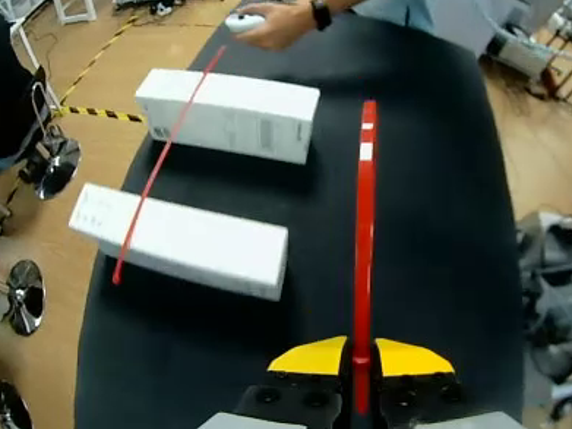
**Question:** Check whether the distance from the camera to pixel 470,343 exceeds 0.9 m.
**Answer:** no

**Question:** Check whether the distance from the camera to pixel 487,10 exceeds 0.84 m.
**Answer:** yes

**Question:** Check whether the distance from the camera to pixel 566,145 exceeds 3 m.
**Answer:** no

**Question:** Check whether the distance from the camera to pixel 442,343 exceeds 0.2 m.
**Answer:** yes

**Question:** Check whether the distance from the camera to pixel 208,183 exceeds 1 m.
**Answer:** no

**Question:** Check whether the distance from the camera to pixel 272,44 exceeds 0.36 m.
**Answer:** yes

